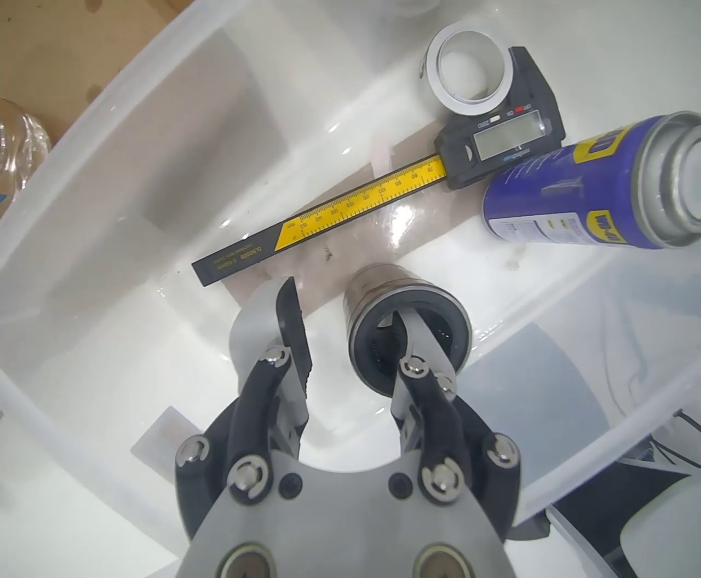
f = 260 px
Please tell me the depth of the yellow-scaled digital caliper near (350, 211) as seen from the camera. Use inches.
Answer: The camera is 6.0 in from the yellow-scaled digital caliper near (350, 211).
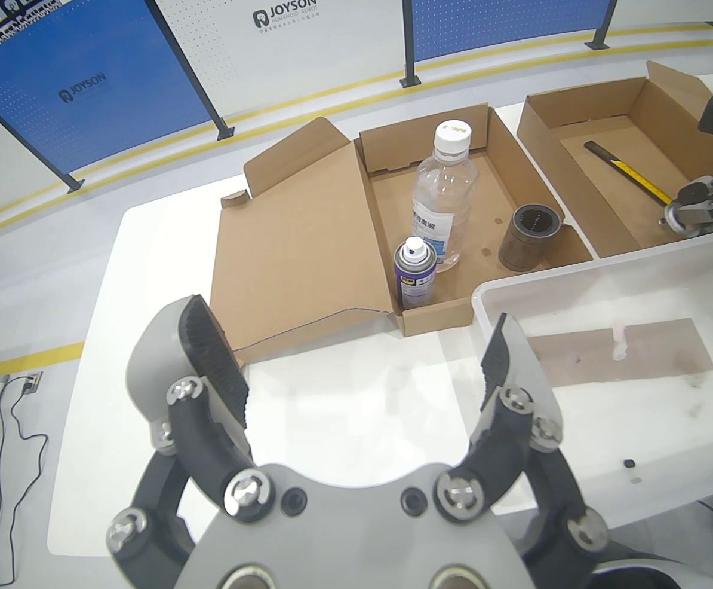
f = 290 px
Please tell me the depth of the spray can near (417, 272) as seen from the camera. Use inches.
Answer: The camera is 11.4 in from the spray can near (417, 272).
